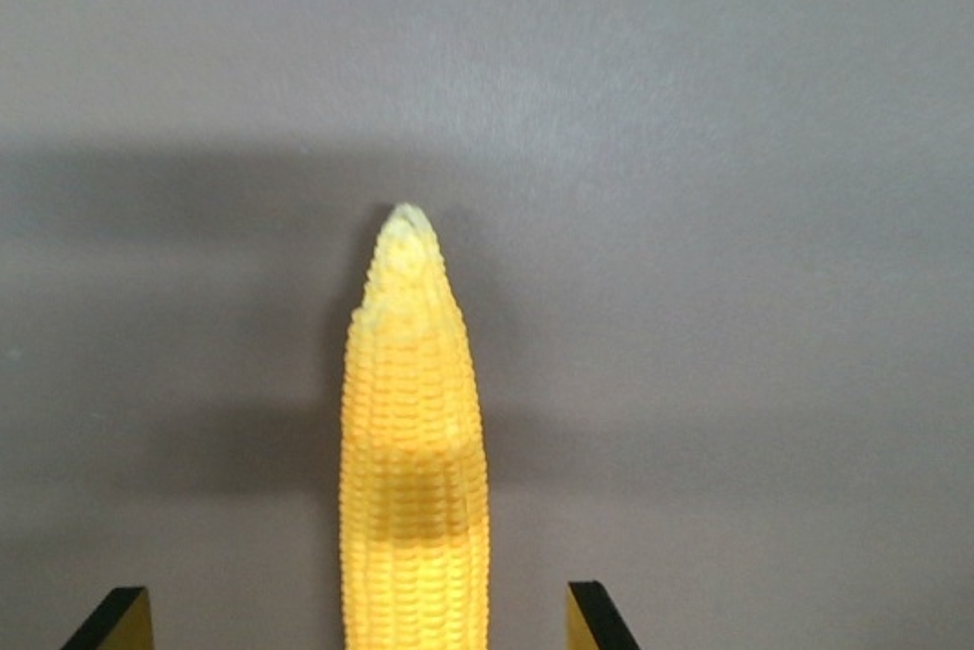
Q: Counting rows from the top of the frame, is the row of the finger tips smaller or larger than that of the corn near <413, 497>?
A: larger
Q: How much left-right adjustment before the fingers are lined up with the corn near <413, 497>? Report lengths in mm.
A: right 13 millimeters
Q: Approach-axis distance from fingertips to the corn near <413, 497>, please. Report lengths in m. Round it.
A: around 0.04 meters
